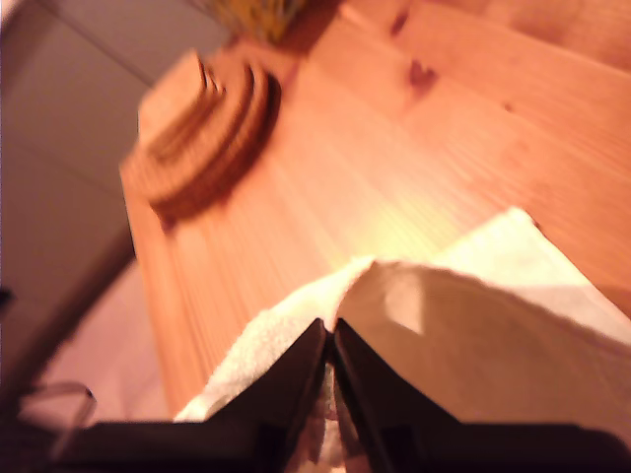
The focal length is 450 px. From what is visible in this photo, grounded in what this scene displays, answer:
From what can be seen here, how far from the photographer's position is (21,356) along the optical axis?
2.10 metres

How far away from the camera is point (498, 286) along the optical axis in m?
0.23

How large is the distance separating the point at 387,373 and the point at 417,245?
0.18 m

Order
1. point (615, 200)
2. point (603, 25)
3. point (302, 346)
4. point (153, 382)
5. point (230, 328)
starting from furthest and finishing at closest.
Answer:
point (153, 382) → point (230, 328) → point (603, 25) → point (615, 200) → point (302, 346)

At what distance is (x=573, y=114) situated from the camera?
250 millimetres

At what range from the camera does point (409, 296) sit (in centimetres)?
24.7

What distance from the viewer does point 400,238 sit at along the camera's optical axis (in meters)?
0.28

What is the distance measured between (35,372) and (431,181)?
2.51 metres

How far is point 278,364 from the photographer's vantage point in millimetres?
100

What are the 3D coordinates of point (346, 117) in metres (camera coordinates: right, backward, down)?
(0.021, -0.373, -0.099)

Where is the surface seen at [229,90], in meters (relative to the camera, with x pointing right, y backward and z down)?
(-0.090, -0.440, -0.144)

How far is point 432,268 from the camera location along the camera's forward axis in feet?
0.83

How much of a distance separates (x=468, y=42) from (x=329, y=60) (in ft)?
0.47

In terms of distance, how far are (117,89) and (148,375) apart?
1058 mm

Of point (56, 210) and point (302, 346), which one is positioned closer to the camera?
point (302, 346)

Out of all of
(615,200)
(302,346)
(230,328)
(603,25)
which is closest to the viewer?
(302,346)

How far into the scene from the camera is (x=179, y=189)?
1.389ft

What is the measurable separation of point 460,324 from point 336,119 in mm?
216

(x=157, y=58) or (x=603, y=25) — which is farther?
(x=157, y=58)

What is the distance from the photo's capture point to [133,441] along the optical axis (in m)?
0.06

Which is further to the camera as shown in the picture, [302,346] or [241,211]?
[241,211]

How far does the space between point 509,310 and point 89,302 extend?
87.95 inches

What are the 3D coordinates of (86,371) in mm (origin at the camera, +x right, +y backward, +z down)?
(-1010, -1943, 585)
